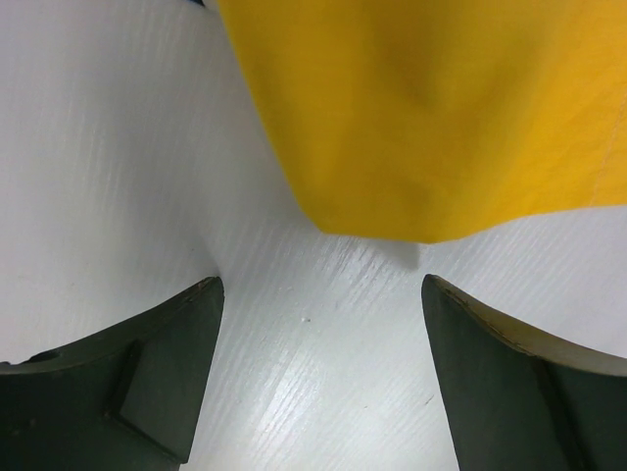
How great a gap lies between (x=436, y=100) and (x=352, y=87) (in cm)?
2.5

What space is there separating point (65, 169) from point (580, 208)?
0.184 metres

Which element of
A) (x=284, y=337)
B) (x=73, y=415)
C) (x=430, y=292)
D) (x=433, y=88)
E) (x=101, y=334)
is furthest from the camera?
(x=284, y=337)

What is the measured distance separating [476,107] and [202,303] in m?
0.105

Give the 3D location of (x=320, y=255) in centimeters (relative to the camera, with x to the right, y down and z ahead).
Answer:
(0.1, 0.7, 14.5)

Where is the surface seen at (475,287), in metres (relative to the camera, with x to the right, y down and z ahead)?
(0.066, 0.021, 0.160)

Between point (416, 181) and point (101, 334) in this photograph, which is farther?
point (416, 181)

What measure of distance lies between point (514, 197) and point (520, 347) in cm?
7.8

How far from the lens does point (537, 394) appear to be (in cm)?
6.8

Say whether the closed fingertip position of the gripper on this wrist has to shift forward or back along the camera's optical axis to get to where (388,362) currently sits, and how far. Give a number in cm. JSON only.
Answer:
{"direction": "forward", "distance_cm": 2.7}

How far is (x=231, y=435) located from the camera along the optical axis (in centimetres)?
19.1

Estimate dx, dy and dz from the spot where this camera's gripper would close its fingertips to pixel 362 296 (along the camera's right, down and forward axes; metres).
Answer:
(0.017, 0.006, 0.007)

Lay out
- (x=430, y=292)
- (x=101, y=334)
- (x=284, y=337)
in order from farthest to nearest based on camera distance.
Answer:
1. (x=284, y=337)
2. (x=430, y=292)
3. (x=101, y=334)

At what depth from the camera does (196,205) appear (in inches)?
5.13

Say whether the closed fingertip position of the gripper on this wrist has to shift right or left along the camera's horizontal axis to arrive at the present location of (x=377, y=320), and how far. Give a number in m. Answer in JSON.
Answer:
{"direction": "right", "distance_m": 0.024}

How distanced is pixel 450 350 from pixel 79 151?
0.130 m

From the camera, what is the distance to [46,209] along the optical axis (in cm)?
12.6

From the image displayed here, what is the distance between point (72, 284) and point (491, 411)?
0.143 m

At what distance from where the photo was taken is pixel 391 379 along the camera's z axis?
181mm

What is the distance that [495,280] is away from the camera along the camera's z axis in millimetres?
159

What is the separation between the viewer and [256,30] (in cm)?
10.0

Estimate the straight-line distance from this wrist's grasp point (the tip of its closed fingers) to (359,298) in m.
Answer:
0.018

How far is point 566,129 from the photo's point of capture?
5.10 inches

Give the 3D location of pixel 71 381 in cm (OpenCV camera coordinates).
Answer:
(-4.0, 2.3, 6.1)

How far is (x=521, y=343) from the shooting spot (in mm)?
81

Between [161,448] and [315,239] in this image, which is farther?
[315,239]

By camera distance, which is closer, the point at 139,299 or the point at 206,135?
the point at 206,135
